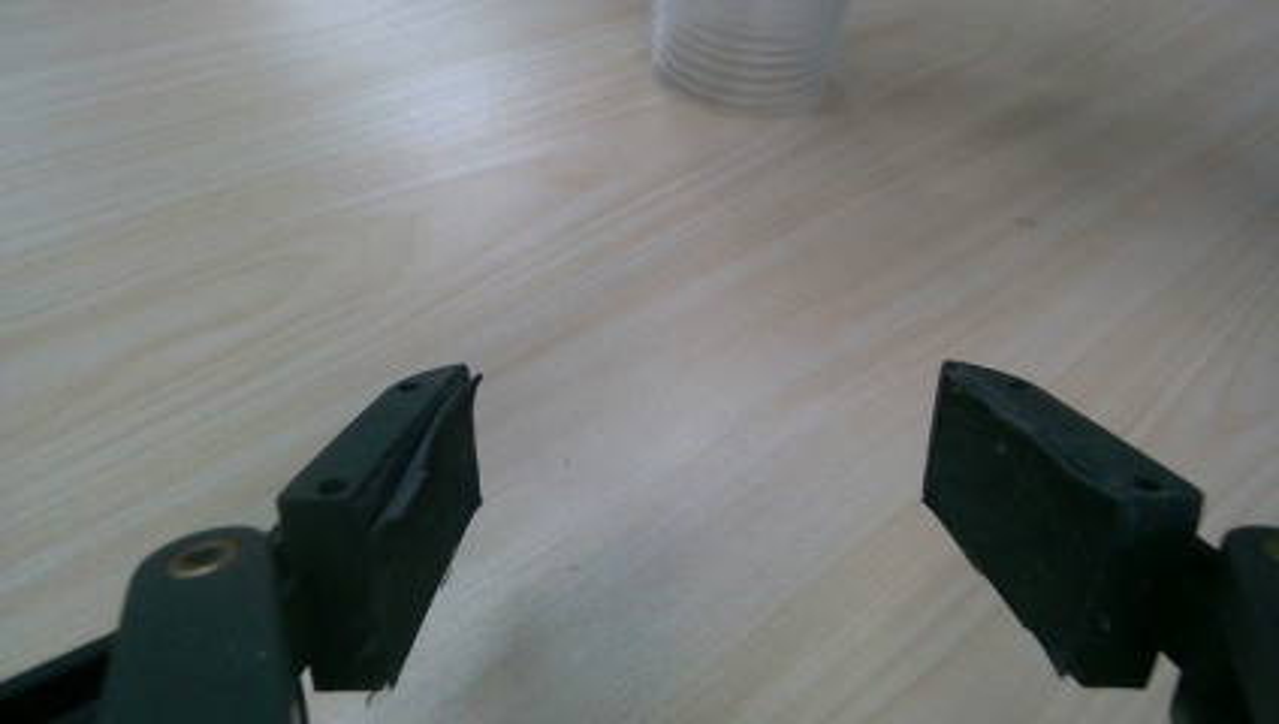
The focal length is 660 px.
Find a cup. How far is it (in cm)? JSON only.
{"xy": [743, 52], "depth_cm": 22.2}
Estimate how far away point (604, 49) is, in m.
0.255
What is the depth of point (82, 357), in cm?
15.9
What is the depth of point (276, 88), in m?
0.224
